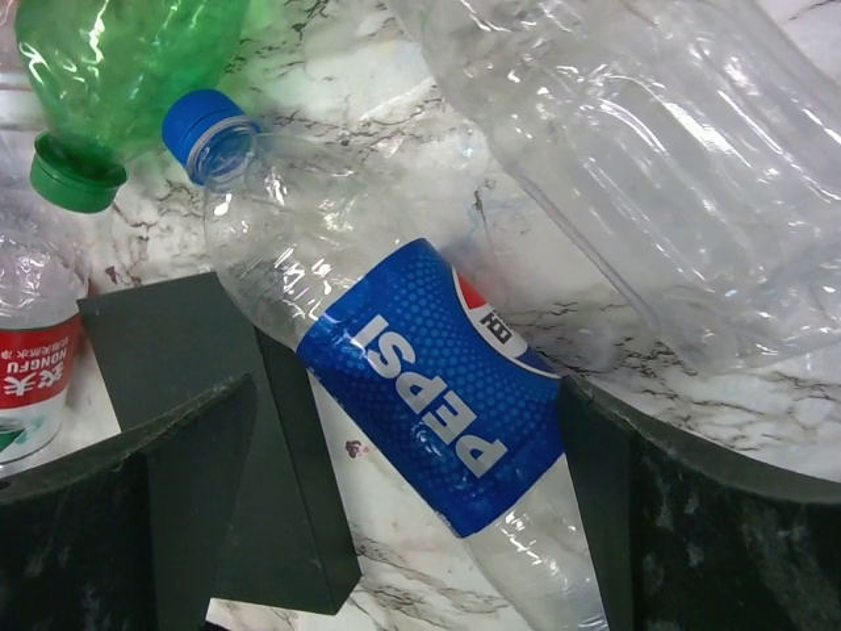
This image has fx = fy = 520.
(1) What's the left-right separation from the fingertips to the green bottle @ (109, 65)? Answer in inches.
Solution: left by 3.7 in
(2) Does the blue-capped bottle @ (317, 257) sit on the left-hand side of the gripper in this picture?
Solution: yes
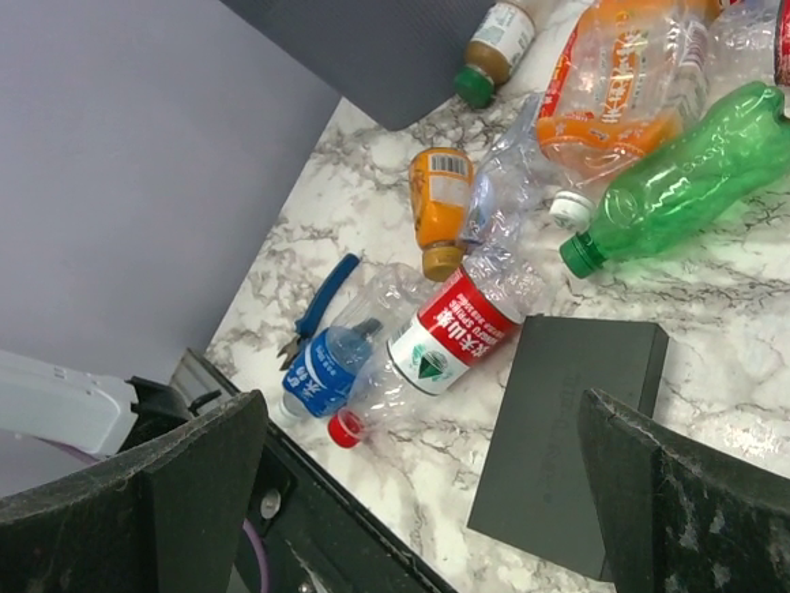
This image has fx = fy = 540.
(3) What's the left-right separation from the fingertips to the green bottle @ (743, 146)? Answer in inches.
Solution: right by 7.3 in
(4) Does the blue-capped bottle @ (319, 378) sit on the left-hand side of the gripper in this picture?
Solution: yes
